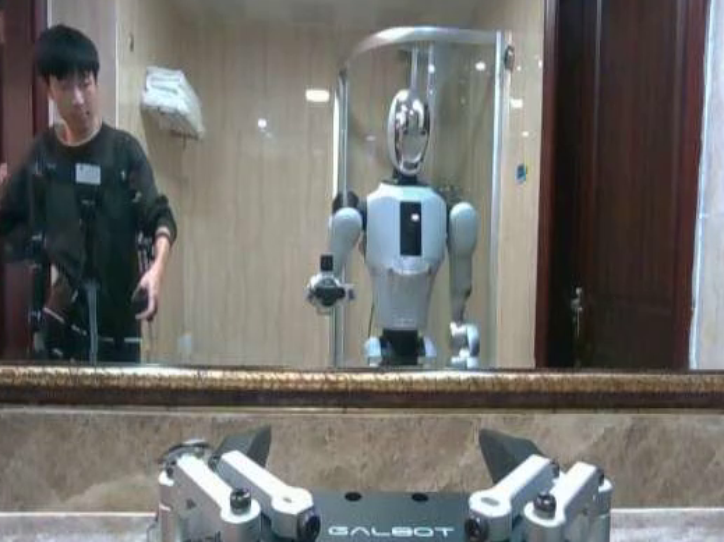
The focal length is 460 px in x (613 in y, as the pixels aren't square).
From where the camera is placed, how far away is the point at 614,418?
46.7 cm

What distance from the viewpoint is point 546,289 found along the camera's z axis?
46.34 inches

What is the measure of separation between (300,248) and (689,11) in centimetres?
145.5

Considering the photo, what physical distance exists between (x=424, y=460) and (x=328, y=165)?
1.572 metres

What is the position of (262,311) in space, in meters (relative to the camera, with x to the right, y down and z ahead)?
(-0.421, 0.132, 1.911)

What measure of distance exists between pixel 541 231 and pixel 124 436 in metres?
1.064

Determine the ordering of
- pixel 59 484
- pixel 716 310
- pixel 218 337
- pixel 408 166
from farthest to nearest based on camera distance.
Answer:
pixel 218 337 → pixel 408 166 → pixel 716 310 → pixel 59 484

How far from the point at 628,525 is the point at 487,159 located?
4.358 ft

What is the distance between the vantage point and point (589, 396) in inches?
18.22

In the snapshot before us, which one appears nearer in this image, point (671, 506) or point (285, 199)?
point (671, 506)

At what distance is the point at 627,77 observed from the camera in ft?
3.304

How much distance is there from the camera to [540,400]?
0.464 meters

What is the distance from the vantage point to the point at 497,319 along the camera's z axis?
1.466 metres

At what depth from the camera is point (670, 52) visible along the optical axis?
87.6cm

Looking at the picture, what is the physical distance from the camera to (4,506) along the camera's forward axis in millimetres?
453

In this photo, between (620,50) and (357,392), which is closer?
(357,392)

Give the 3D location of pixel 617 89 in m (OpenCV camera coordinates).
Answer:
(0.574, -0.305, 1.038)
